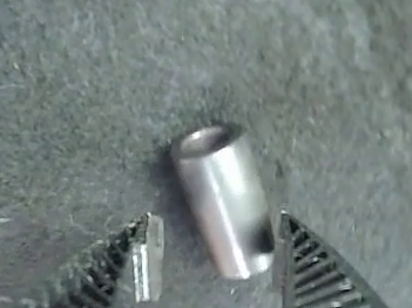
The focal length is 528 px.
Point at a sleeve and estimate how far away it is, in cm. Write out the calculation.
Position in the image: (223, 201)
Endpoints: (202, 128), (255, 274)
Size in pixels = √((255 − 202)² + (274 − 128)²) = 155 px
Physical size ≈ 3.8 cm
Depth = focal length × physical size ÷ size in pixels = 528 × 3.8 ÷ 155 = 12.9 cm
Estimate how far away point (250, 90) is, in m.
0.129
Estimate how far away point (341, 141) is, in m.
0.134
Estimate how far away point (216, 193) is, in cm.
11.8
